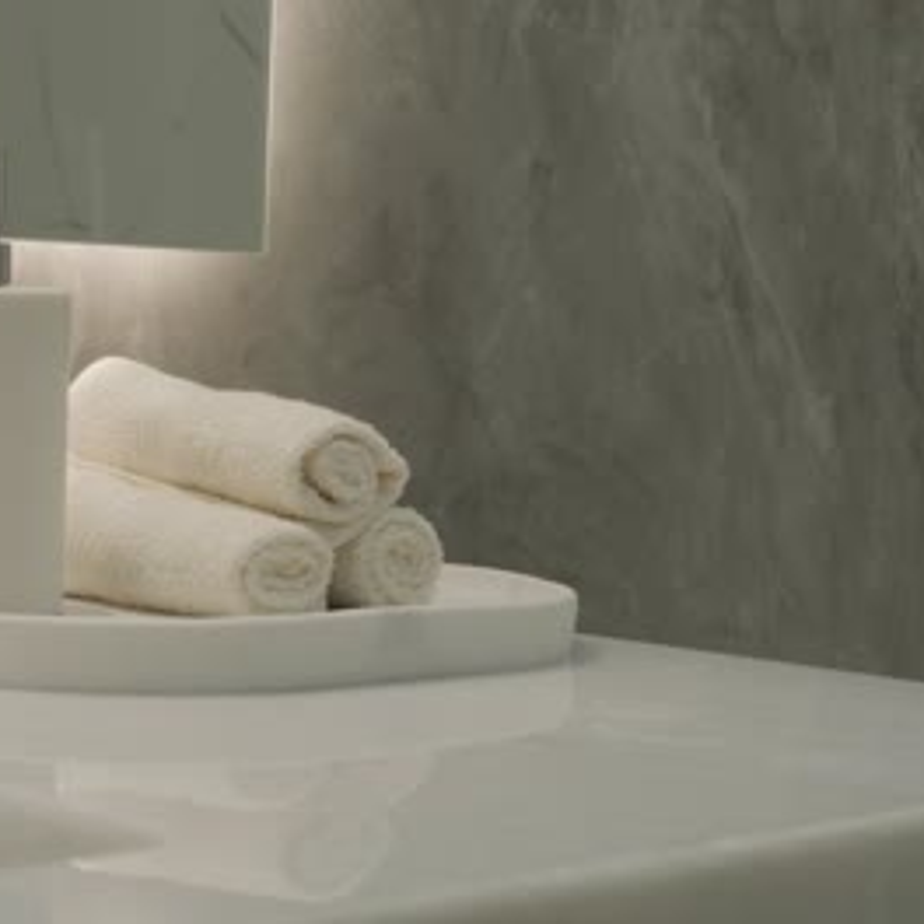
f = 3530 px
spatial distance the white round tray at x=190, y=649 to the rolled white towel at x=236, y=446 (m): 0.11
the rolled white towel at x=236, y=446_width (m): 0.04
